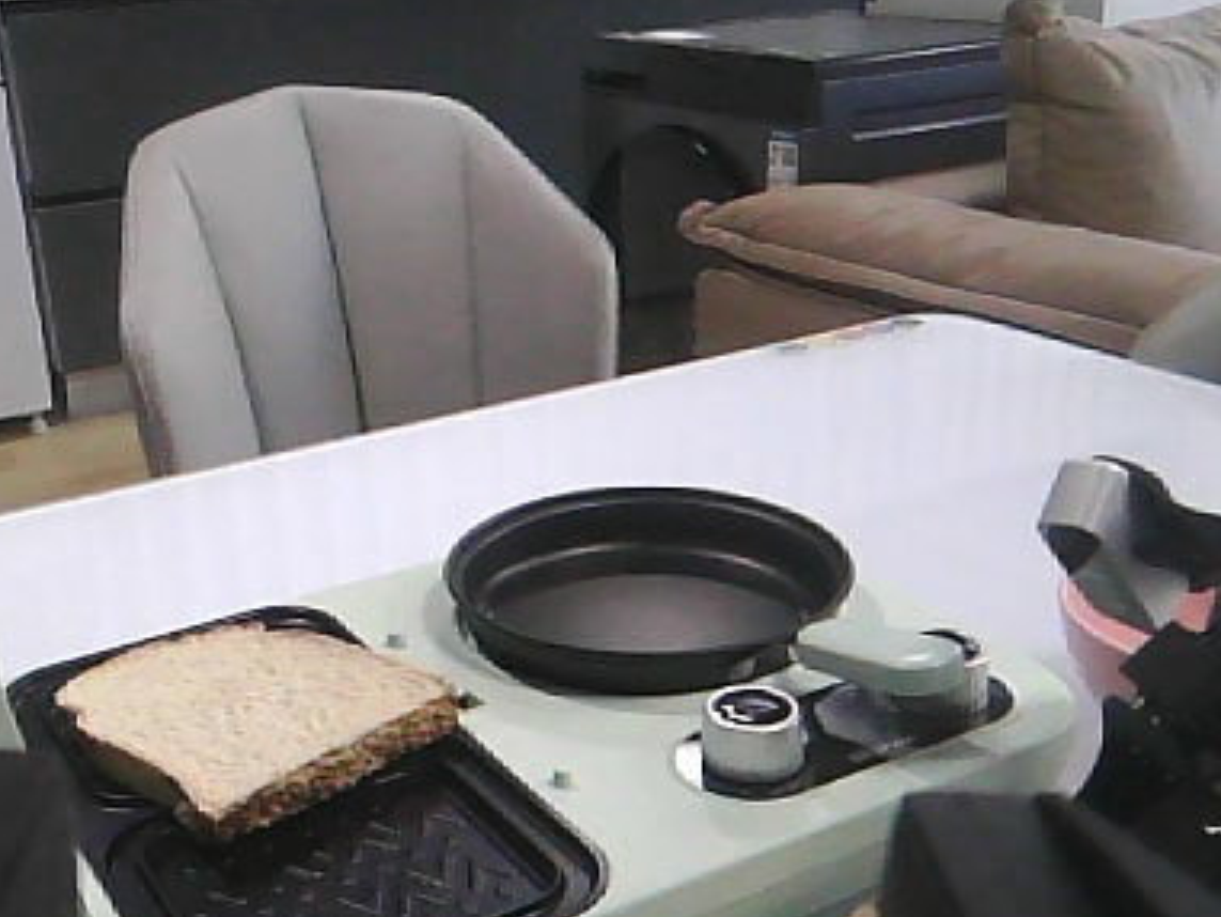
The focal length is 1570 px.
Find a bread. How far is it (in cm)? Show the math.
Position in the image: (238, 723)
Opposite edges: (110, 779), (374, 654)
Apparent span = √((374 - 110)² + (779 - 654)²) = 292 px
Actual span ≈ 10.5 cm
Distance from the camera = focal length · actual span / apparent span = 1570 · 10.5 / 292 = 56.5 cm
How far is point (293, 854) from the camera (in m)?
0.50
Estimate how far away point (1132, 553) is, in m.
0.48
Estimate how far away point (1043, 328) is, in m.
1.66
